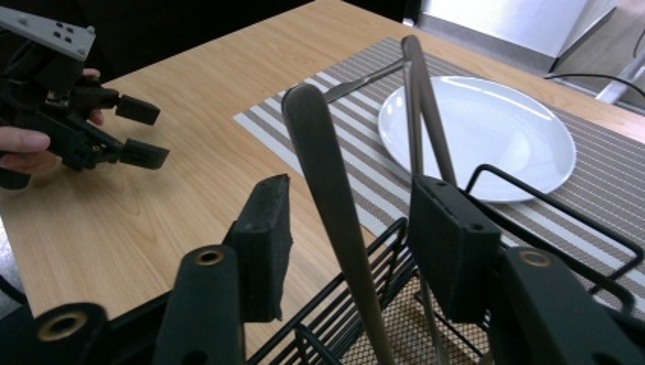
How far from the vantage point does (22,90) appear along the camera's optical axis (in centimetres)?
25.5

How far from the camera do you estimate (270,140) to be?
37.9cm

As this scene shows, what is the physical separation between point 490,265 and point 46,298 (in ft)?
1.08

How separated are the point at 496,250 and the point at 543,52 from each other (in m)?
1.86

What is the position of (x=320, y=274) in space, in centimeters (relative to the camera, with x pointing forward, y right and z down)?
(27.1, -0.1, 7.6)

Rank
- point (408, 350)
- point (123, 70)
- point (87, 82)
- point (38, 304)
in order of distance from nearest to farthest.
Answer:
point (408, 350), point (38, 304), point (87, 82), point (123, 70)

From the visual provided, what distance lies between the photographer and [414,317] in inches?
9.61

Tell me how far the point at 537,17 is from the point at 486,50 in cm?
27.2

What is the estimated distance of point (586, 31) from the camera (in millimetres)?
1614

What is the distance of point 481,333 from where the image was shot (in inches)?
9.02

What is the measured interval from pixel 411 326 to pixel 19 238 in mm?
354

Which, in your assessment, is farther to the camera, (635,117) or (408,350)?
(635,117)

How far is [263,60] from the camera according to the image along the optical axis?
19.61 inches

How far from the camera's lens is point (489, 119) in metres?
0.39

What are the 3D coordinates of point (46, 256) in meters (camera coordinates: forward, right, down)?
(0.289, -0.243, 0.065)

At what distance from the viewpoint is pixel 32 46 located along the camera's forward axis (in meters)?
0.24

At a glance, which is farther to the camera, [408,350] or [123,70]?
[123,70]
